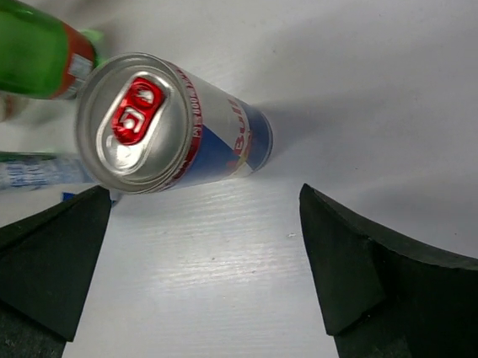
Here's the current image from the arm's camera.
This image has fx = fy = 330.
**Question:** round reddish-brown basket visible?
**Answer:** nope

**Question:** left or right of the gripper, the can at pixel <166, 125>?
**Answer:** I'm going with left.

